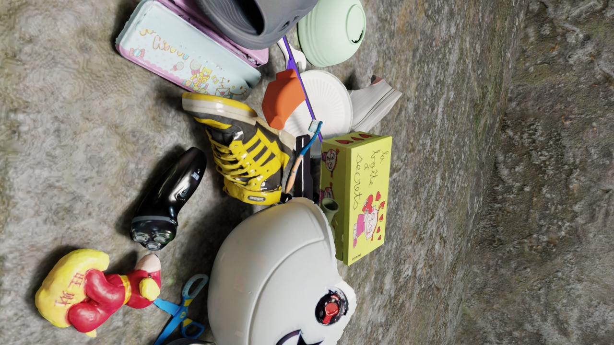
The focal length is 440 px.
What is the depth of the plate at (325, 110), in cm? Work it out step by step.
Edge pixels: (337, 77), (311, 156)
True size parallel to the image plane ~ 14.9 cm
Size in the image = sqrt((337 - 311)**2 + (156 - 77)**2) = 83 px
Distance from the camera = focal length * true size / size in the image = 440 * 14.9 / 83 = 79.0 cm
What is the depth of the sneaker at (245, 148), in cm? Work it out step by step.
Edge pixels: (184, 93), (278, 202)
True size parallel to the image plane ~ 20.2 cm
Size in the image = sqrt((278 - 184)**2 + (202 - 93)**2) = 144 px
Distance from the camera = focal length * true size / size in the image = 440 * 20.2 / 144 = 61.7 cm
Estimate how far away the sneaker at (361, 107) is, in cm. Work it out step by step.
Edge pixels: (307, 93), (401, 93)
True size parallel to the image plane ~ 18.9 cm
Size in the image = 401 - 307 = 94 px
Distance from the camera = focal length * true size / size in the image = 440 * 18.9 / 94 = 88.5 cm
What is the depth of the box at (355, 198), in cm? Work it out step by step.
Edge pixels: (357, 132), (347, 265)
True size parallel to the image plane ~ 24.4 cm
Size in the image = sqrt((357 - 347)**2 + (265 - 132)**2) = 133 px
Distance from the camera = focal length * true size / size in the image = 440 * 24.4 / 133 = 80.7 cm
